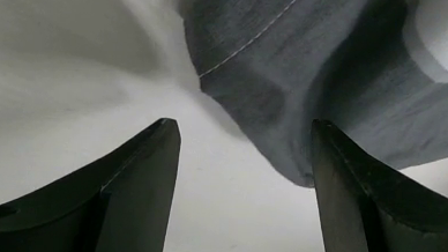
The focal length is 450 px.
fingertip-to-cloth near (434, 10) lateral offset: Right by 2.5 inches
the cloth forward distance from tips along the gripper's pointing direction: 1.0 inches
